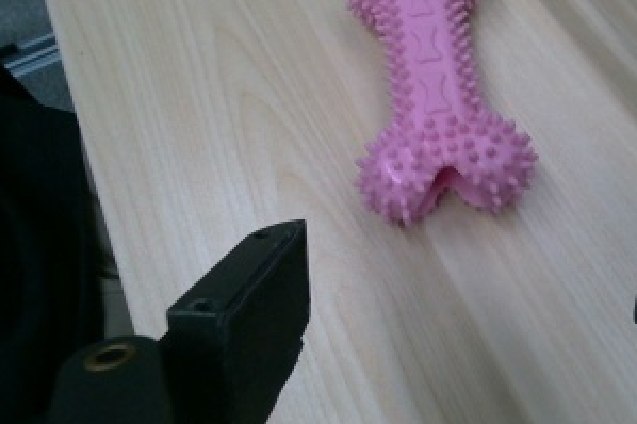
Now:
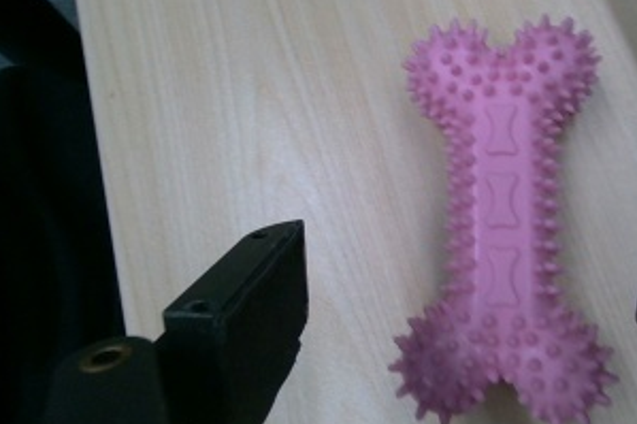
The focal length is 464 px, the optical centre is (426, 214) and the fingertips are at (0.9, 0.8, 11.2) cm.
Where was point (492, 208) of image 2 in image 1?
[420, 50]
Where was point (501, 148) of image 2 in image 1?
[420, 10]
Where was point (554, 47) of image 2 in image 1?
out of view
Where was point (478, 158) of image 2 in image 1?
[404, 21]
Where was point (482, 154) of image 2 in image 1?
[407, 17]
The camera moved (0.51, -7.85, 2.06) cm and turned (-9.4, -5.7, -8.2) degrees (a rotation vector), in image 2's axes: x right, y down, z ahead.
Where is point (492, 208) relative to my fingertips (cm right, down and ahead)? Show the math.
Same point in image 1: (420, 50)
Lens distortion: small
With the camera's turn undone = (420, 50) rotated by (9.4, 5.7, 8.2) degrees = (499, -39)
Shift in y = -39 - 208 = -247 px
Pixels from centre = -39 - 214 = -253 px
Depth = (focal length * move down - pixels from centre * move ahead) / shift = (464 * (-7.85) - (-253) * 2.06) / (-247) = (-3642.4 - (-521.18)) / (-247) = -3121.22 / (-247) = 12.6 cm
Right of the camera = (x - centre x) * depth / focal length = (492 - 426) * 12.6 / 464 = 1.8 cm
Down from the camera = (y - centre y) * depth / focal length = (208 - 214) * 12.6 / 464 = -0.2 cm
Offset = (right, down, depth) - fingertips = (1.8, -0.2, 12.6) - (0.9, 0.8, 11.2) = (0.9, -1.0, 1.4) cm
If I closed now, would that point be between the fingertips? no
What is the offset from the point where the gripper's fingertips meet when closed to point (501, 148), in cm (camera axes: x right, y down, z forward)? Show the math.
Same point in image 1: (420, 10)
Lens distortion: small
With the camera's turn undone = (420, 10) rotated by (9.4, 5.7, 8.2) degrees = (506, -86)
Shift in y = -86 - 148 = -234 px
Pixels from centre = -86 - 214 = -300 px
Depth = (focal length * move down - pixels from centre * move ahead) / shift = (464 * (-7.85) - (-300) * 2.06) / (-234) = (-3642.4 - (-618)) / (-234) = -3024.4 / (-234) = 12.9 cm
Right of the camera = (x - centre x) * depth / focal length = (501 - 426) * 12.9 / 464 = 2.1 cm
Down from the camera = (y - centre y) * depth / focal length = (148 - 214) * 12.9 / 464 = -1.8 cm
Offset = (right, down, depth) - fingertips = (2.1, -1.8, 12.9) - (0.9, 0.8, 11.2) = (1.2, -2.6, 1.7) cm
If I closed now, would that point be between the fingertips? no
